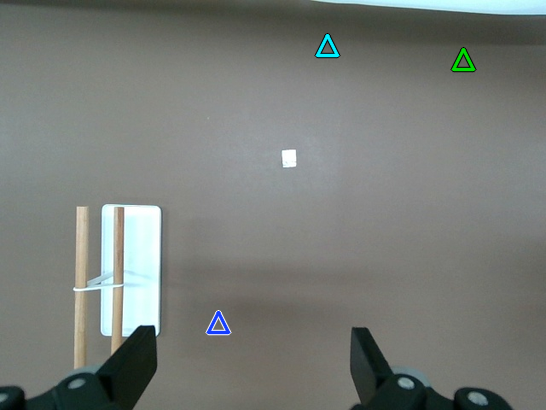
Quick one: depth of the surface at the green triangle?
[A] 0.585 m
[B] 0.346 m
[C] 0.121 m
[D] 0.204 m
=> [A]
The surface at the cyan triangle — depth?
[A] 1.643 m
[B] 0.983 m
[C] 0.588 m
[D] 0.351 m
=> [C]
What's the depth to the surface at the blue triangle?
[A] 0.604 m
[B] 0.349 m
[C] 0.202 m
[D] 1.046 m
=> [A]
